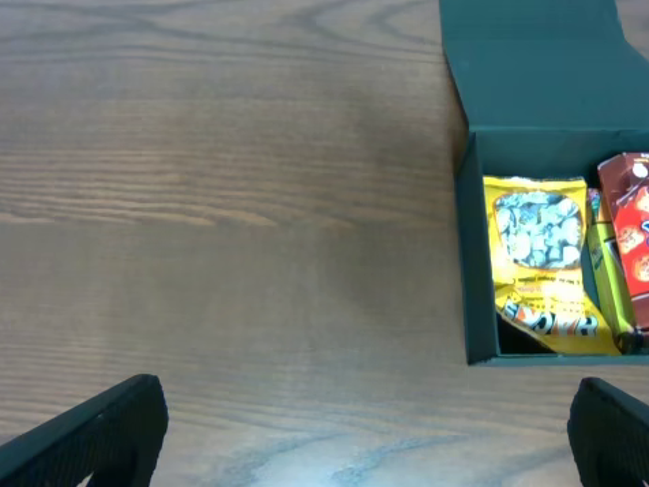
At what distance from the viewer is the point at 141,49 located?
1.677 ft

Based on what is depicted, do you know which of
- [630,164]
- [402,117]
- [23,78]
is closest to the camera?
[630,164]

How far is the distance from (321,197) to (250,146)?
93 millimetres

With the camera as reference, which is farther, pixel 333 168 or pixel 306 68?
pixel 306 68

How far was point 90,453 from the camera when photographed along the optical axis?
0.075m

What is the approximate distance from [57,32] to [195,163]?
9.81 inches

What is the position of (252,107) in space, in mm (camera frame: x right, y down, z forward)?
(-73, -143, 472)

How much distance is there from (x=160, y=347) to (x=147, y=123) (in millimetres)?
233

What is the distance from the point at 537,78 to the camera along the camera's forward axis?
0.399m

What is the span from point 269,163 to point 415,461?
0.301m

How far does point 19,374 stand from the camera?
15.96 inches

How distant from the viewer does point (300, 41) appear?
0.494 metres

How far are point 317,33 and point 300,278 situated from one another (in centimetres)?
28.2

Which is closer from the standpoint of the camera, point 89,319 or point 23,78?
point 89,319

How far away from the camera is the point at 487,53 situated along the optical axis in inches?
17.57

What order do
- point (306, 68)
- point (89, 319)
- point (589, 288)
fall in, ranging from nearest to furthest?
1. point (589, 288)
2. point (89, 319)
3. point (306, 68)

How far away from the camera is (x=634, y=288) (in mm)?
309

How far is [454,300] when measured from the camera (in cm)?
38.4

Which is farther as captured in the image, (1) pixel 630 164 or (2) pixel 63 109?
(2) pixel 63 109

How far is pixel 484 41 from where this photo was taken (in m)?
0.470

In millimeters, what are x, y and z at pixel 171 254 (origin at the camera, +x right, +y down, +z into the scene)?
(-142, 10, 427)

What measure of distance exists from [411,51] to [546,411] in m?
0.381

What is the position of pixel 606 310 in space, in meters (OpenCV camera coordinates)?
(0.235, 0.056, 0.348)
